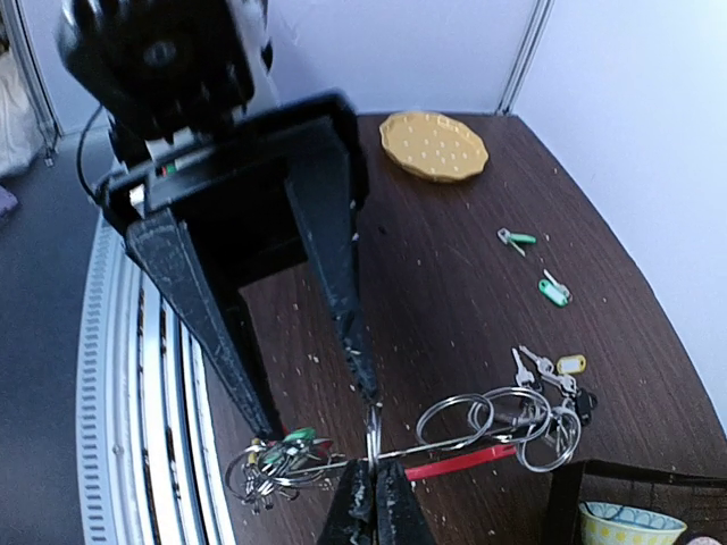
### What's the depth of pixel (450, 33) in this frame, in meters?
0.68 meters

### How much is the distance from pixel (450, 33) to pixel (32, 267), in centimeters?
85 centimeters

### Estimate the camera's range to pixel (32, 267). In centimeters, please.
41 centimeters

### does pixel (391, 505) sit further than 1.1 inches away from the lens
Yep

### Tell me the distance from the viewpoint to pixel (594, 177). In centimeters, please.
65 centimeters

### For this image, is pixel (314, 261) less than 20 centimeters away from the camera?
Yep

